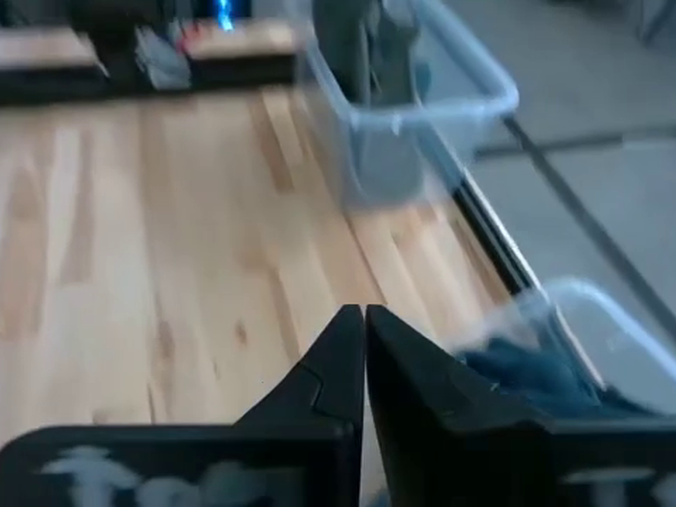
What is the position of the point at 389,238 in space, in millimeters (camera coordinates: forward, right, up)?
(507, 56, 16)

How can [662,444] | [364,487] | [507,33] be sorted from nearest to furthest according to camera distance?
[662,444], [364,487], [507,33]

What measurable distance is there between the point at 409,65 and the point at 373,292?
0.241 metres

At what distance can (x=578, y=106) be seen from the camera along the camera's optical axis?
2.325 metres

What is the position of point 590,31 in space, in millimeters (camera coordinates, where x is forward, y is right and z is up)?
(2863, 1579, 1384)

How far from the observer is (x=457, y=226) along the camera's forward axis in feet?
1.742

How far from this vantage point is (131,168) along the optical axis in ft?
1.718

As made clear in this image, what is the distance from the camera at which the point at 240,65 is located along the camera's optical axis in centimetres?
65.1

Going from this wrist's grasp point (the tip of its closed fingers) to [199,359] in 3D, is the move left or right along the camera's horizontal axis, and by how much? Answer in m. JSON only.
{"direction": "left", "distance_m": 0.129}

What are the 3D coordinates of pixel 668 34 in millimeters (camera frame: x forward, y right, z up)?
(2901, 2086, 1382)

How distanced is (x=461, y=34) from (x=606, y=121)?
2.167m

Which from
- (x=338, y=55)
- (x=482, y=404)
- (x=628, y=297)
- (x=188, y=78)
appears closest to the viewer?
(x=482, y=404)

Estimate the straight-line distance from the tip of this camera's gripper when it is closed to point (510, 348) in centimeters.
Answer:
17.8

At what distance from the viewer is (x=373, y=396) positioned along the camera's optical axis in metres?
0.095

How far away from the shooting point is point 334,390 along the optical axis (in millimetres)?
66

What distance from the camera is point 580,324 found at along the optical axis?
31.2cm

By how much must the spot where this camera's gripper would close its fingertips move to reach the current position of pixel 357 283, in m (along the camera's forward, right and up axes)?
(0.356, 0.011, -0.012)

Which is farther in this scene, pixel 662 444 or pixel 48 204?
pixel 48 204

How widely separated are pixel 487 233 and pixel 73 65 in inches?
22.41

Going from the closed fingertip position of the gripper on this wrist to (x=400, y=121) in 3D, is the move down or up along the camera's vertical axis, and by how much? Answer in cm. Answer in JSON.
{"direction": "up", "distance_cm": 13.2}

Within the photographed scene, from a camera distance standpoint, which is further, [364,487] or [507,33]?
[507,33]

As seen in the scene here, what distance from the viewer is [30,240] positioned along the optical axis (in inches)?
17.63

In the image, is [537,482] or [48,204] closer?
[537,482]

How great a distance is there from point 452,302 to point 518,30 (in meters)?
2.862

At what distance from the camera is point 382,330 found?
3.54 inches

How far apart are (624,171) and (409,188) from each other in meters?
1.977

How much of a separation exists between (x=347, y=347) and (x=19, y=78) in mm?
666
